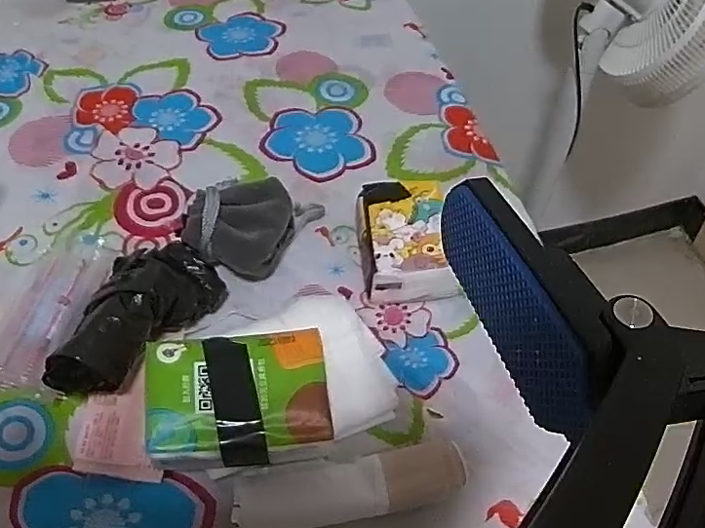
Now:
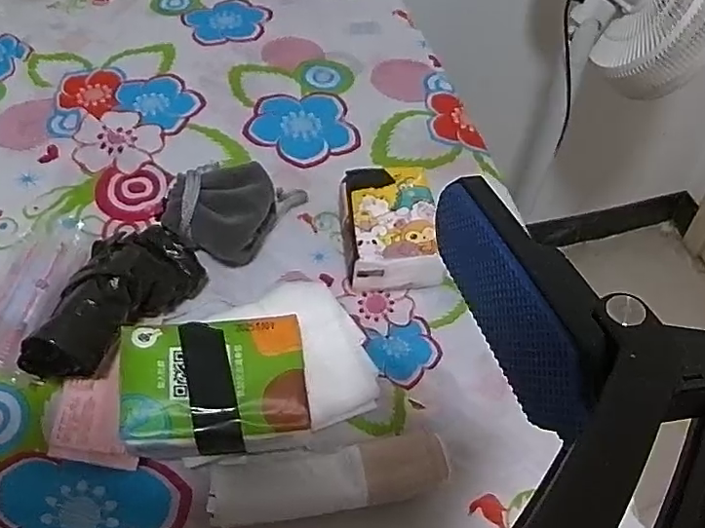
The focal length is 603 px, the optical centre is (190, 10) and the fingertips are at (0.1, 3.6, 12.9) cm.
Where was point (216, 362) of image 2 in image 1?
[240, 376]
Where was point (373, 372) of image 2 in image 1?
[392, 383]
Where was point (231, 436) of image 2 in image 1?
[255, 448]
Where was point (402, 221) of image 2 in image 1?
[418, 234]
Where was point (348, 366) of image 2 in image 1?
[367, 377]
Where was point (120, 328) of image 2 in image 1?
[144, 344]
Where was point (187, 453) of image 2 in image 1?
[212, 465]
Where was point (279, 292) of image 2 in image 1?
[298, 306]
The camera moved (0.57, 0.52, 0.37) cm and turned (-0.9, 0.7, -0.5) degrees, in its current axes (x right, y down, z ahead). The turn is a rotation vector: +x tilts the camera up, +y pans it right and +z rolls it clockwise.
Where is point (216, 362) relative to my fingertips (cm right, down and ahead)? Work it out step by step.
Same point in image 1: (240, 376)
Lens distortion: too large to triangulate
Depth by eye ≈ 20.4 cm
Right of the camera ≈ 1.0 cm
Down from the camera ≈ 13.6 cm
Offset = (right, down, depth) - fingertips = (1.0, 13.6, 20.4) - (0.1, 3.6, 12.9) = (0.9, 10.0, 7.5) cm
Would closing now pinch that exact spot? no
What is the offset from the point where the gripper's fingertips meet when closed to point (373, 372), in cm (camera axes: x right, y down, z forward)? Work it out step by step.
Same point in image 1: (392, 383)
Lens distortion: too large to triangulate
Depth by eye ≈ 21.7 cm
Right of the camera ≈ 7.9 cm
Down from the camera ≈ 15.6 cm
Offset = (right, down, depth) - fingertips = (7.9, 15.6, 21.7) - (0.1, 3.6, 12.9) = (7.8, 12.0, 8.8) cm
Would closing now pinch that exact spot? no
